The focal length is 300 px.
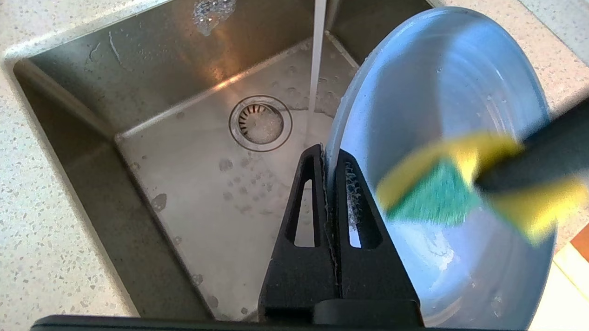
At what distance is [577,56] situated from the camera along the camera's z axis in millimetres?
402

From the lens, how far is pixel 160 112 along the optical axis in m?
0.520

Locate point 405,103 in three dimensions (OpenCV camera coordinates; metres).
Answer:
(0.065, -0.036, 0.178)

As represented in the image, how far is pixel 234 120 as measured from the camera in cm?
54.4

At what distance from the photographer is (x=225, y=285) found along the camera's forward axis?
0.456m

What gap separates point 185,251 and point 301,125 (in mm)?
292

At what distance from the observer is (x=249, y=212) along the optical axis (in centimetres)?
49.6

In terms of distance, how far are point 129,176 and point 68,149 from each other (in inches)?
6.15

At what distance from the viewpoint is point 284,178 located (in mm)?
525

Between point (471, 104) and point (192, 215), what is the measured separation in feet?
1.360

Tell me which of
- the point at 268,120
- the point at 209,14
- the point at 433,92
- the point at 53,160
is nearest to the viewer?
the point at 433,92

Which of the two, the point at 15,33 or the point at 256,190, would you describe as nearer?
the point at 15,33

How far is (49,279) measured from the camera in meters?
0.256

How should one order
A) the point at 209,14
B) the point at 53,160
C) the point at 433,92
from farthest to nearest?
the point at 209,14 > the point at 53,160 > the point at 433,92

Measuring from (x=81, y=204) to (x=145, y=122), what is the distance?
0.265 meters

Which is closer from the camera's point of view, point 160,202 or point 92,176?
point 92,176

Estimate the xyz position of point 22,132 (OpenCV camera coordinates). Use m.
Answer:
(-0.265, -0.032, 0.294)

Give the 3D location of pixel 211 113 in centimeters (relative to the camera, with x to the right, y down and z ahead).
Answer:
(-14.8, -9.2, 54.1)

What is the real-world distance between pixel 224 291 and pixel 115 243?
20.3 centimetres

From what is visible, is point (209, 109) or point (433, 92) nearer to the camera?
point (433, 92)

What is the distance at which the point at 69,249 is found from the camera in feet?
0.866

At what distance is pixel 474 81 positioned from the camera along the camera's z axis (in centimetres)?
19.8

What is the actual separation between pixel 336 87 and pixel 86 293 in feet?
1.661
